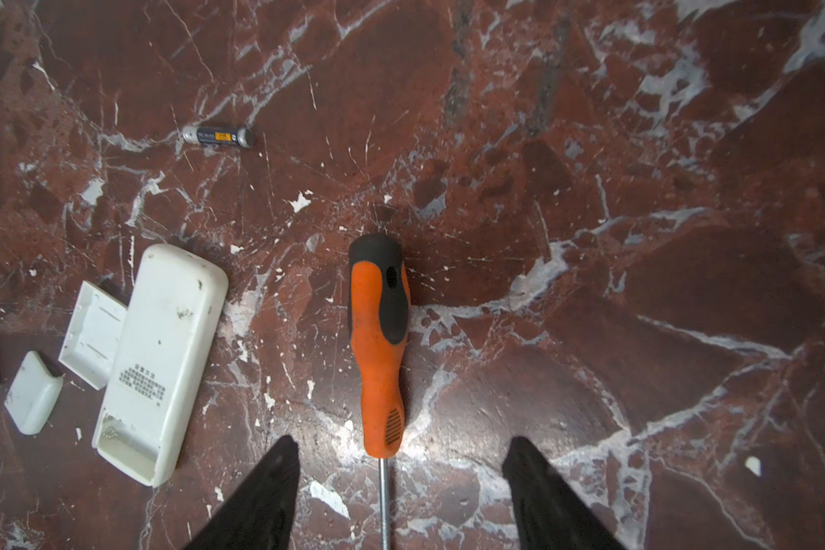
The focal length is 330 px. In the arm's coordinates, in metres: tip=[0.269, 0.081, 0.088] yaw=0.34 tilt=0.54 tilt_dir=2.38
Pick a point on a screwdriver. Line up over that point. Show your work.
Screwdriver: at (379, 298)
Spot straight below the gripper: (435, 367)
Offset right in the picture: about -0.021 m
Offset up in the picture: about 0.036 m
Picture right, in the arm's axes = (cos(yaw), sin(yaw)) = (cos(0.34), sin(0.34)) = (0.943, 0.333)
Picture up, in the arm's axes = (-sin(yaw), cos(yaw)) = (-0.333, 0.943)
Move = offset right * picture right + offset up * picture up = -0.021 * (0.943, 0.333) + 0.036 * (-0.333, 0.943) = (-0.032, 0.027) m
New position = tip + move = (0.269, 0.081) + (-0.032, 0.027) = (0.237, 0.108) m
Length of the move = sqrt((-0.032)^2 + 0.027^2) = 0.042 m
Lined up before the move (within 0.02 m)? 0.042 >= 0.02, so no
